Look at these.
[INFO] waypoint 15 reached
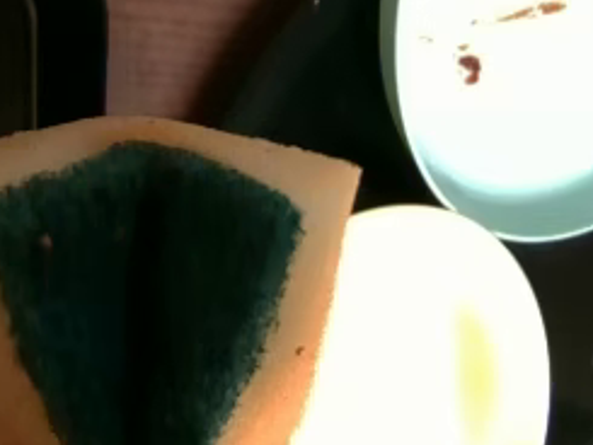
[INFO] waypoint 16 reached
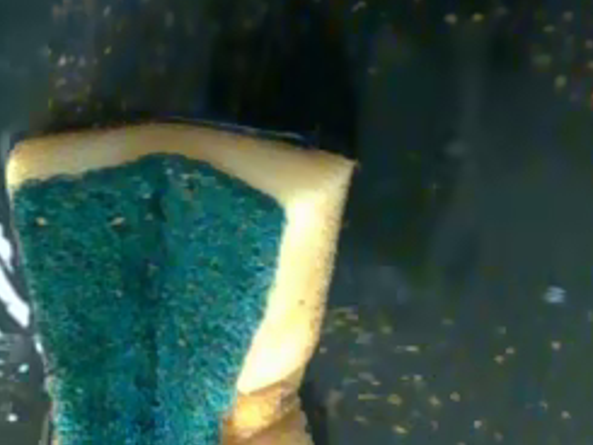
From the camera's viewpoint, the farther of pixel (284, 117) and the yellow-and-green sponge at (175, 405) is pixel (284, 117).
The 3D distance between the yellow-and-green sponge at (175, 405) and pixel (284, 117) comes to 54 millimeters.
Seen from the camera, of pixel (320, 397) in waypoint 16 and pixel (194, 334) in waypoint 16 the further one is pixel (320, 397) in waypoint 16.
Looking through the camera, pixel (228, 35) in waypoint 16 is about 135 millimeters away.
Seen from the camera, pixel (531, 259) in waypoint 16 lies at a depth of 149 millimeters.
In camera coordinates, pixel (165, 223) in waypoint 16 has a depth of 108 millimeters.
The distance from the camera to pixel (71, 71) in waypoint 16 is 135 millimeters.
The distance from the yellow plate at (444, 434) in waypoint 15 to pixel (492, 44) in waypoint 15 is 144 millimeters.
